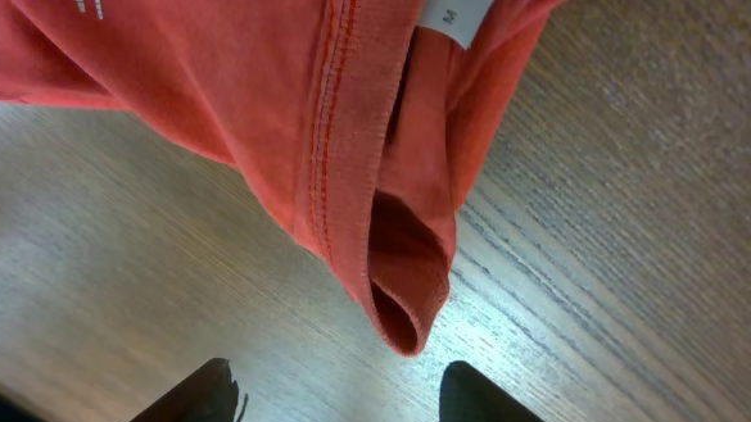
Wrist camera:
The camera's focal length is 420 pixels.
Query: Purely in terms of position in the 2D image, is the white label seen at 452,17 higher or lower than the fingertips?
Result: The white label seen at 452,17 is higher in the 2D image.
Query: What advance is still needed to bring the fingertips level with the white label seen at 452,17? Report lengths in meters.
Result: 0.031 meters in the pointing direction.
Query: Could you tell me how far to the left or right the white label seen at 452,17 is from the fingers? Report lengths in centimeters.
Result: Probably 2.6 centimeters right.
